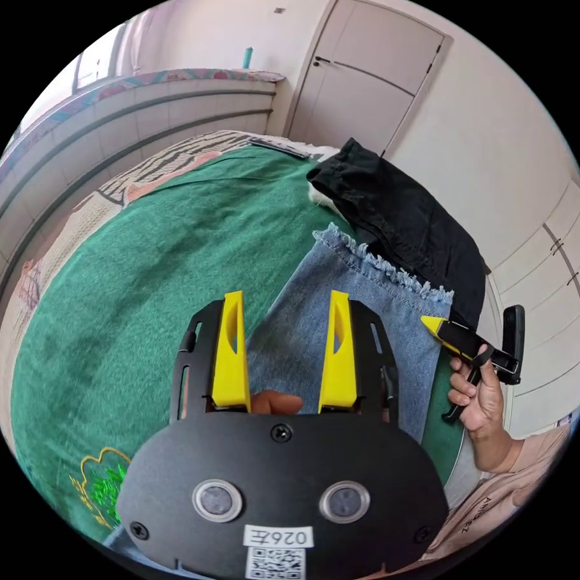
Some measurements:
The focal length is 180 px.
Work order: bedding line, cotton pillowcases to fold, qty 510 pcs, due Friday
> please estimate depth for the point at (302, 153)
About 52 cm.
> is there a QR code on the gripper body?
Yes, on a white label.
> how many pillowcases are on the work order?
510 pcs
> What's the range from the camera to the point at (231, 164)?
Somewhere near 39 cm.
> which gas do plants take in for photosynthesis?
Carbon dioxide
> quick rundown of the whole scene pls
A bedroom seen through a fisheye lens, with a green cover spread over the bed and a frayed denim piece and a black garment lying on it. A black gripper with yellow jaws is in the foreground, and a hand on the right holds another yellow-tipped device. There's a closed pale door in the back wall.
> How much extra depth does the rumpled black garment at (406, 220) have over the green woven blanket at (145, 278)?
About 16 cm.
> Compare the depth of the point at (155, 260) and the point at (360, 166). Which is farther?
The point at (360, 166) is further away.
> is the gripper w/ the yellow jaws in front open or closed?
It's open, with a clear gap between the jaws.
